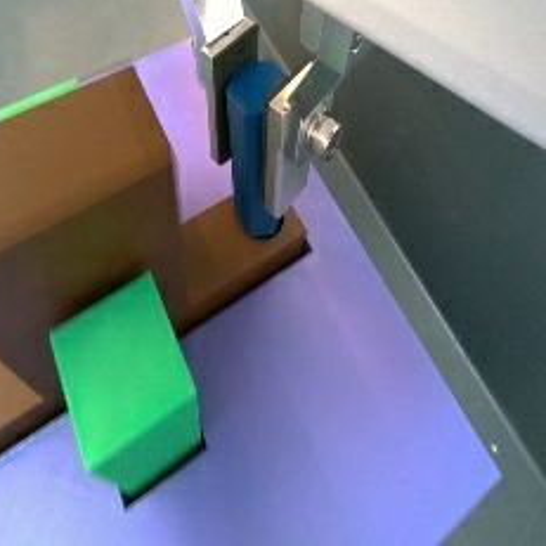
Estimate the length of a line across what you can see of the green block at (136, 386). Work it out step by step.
Actual size ≈ 3.1 cm
Opposite edges: (69, 412), (186, 368)
Apparent size = √((186 − 69)² + (412 − 368)²) = 125 px
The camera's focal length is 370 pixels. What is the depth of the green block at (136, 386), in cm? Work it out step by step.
Depth = focal length × actual size ÷ apparent size = 370 × 3.1 ÷ 125 = 9.2 cm
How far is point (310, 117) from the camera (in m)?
0.109
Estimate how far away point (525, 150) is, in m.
0.178
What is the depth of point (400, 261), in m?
0.240
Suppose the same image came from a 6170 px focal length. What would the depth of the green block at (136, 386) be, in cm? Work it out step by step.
Depth = focal length × actual size ÷ apparent size = 6170 × 3.1 ÷ 125 = 153.0 cm
